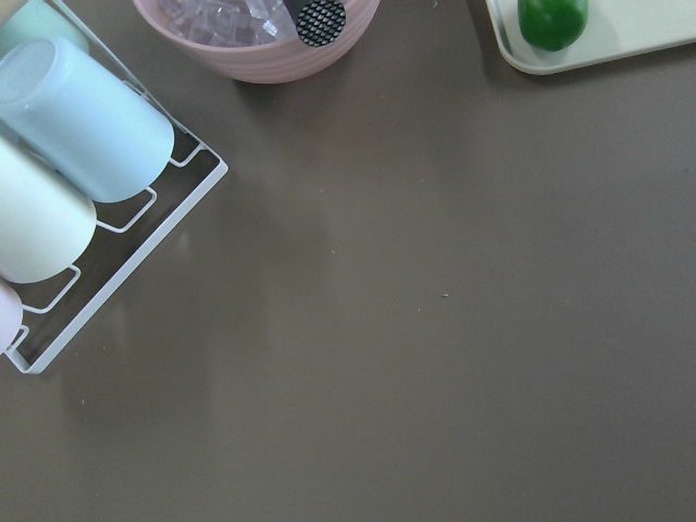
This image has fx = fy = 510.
Question: How far is the surface at (308, 410) from me, looking through this camera?
Answer: 14.2 in.

Question: From the camera, how far is the surface at (126, 347)?
Answer: 15.4 in.

Question: From the surface at (126, 347), how far is the surface at (656, 248)?
Answer: 15.6 in.

Question: What's the camera's distance to the surface at (203, 446)?
Answer: 14.3 in.

Question: What distance is the surface at (656, 248) from the camera at?
Answer: 13.9 in.

